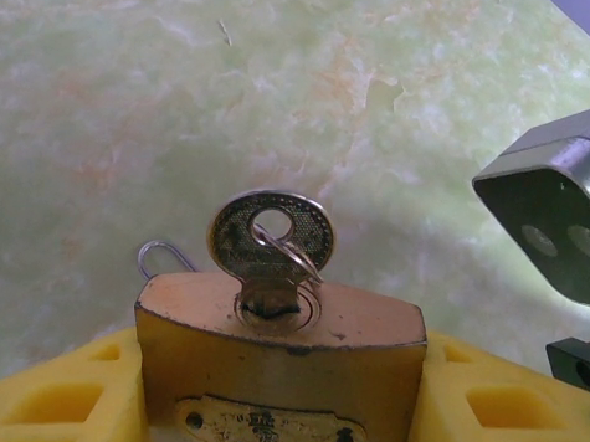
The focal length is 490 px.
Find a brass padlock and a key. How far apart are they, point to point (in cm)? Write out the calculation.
Brass padlock: pixel (278, 376), depth ≈ 7.4 cm
Key: pixel (272, 240), depth ≈ 7.6 cm
Offset across the image ≈ 2.0 cm
Depth offset = 7.6 − 7.4 = 0.2 cm
Straight-line distance = √(offset across the image² + depth offset²) = √(2.0² + 0.2²) = 2.0 cm
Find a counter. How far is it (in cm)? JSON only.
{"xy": [63, 67], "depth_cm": 35.2}
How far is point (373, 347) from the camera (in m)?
0.073
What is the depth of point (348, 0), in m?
0.460
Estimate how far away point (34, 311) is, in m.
0.278
